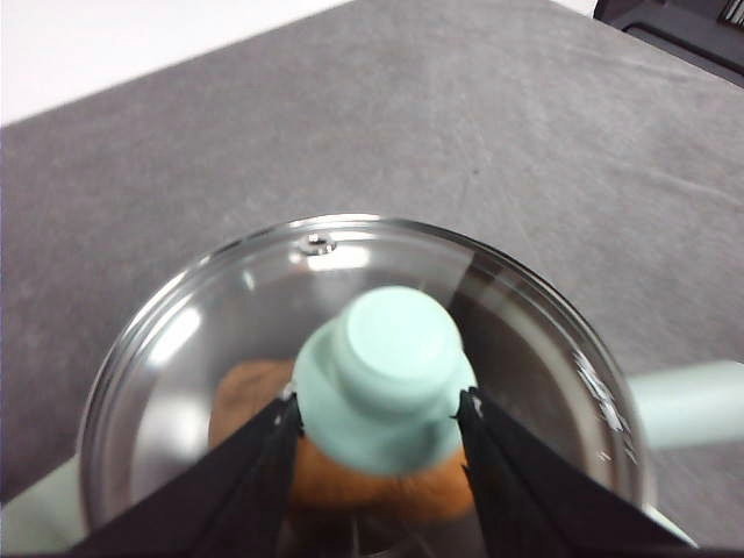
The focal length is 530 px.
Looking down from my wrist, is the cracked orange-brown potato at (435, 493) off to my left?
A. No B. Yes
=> A
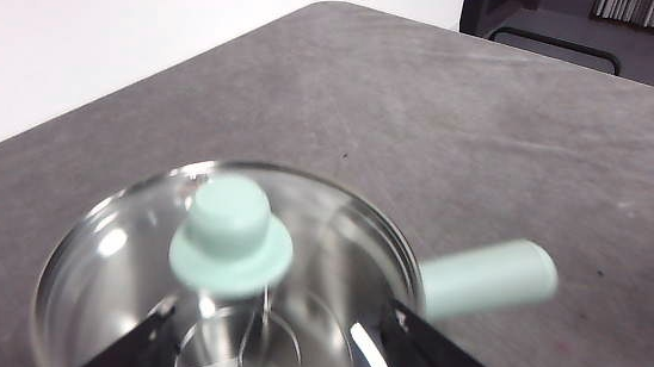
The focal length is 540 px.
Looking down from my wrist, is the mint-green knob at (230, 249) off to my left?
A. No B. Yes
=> B
